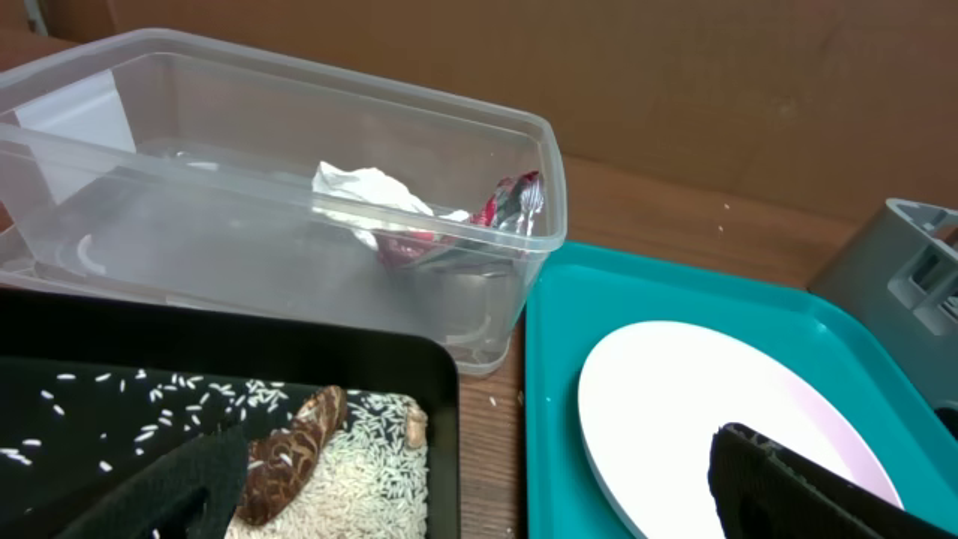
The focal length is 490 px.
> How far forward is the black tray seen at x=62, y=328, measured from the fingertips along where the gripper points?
Looks like 130 millimetres.
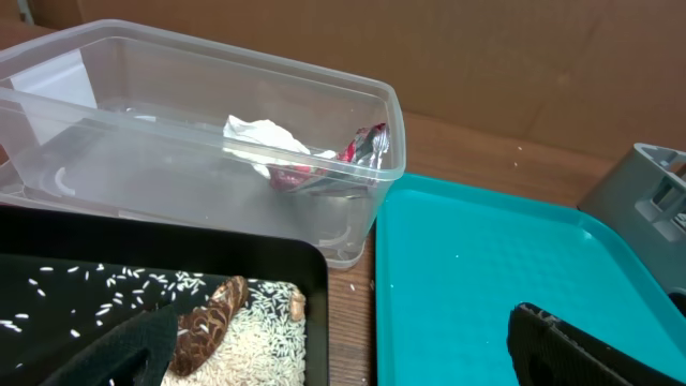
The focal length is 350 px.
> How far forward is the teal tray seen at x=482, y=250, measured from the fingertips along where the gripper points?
Looks like 230 millimetres.
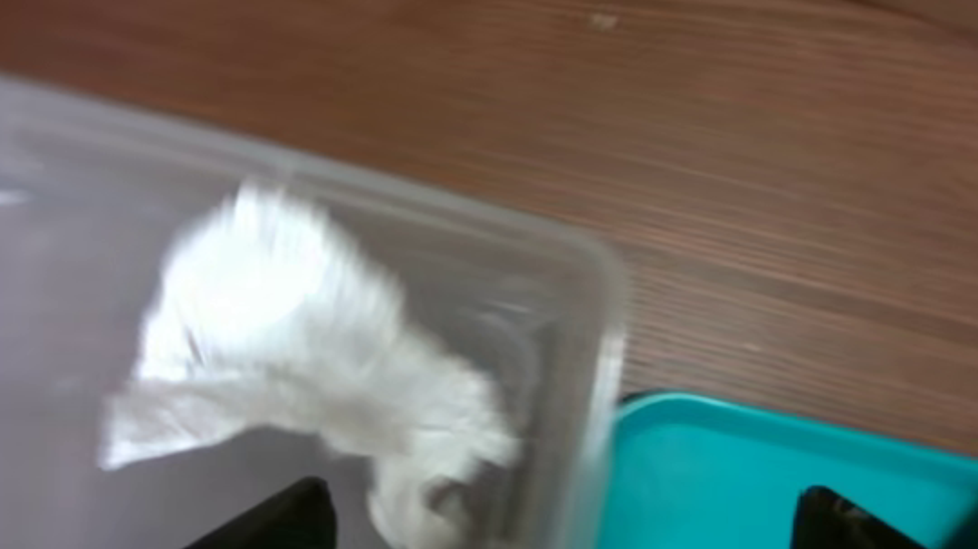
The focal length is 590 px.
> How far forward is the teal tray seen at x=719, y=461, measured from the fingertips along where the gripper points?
Looks like 145 millimetres.
